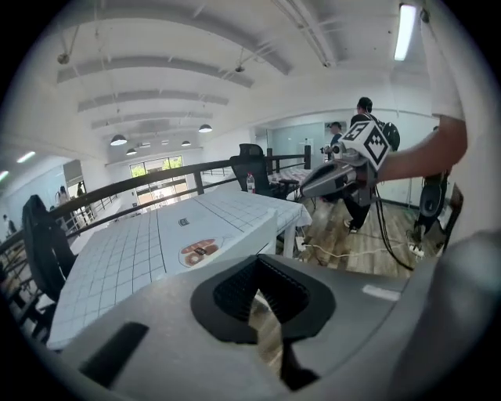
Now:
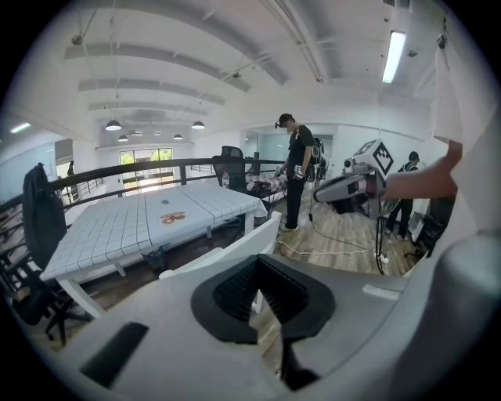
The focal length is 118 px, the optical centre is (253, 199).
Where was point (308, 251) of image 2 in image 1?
[345, 253]
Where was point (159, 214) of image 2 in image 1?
[178, 245]
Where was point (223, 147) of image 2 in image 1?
[241, 146]
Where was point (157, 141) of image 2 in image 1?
[166, 150]
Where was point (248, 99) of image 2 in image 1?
[253, 94]
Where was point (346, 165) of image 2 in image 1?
moved
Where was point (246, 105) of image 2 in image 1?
[252, 101]
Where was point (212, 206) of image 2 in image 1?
[249, 224]
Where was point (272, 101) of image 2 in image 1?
[279, 93]
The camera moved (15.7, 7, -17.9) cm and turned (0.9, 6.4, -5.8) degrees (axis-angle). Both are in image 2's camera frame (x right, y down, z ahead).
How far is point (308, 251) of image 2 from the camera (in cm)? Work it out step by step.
Match in image 1: (345, 253)
Lens distortion: too large to triangulate
Estimated depth ≈ 135.2 cm
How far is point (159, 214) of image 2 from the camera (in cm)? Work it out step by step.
Match in image 1: (178, 245)
Lens distortion: too large to triangulate
Estimated depth ≈ 53.5 cm
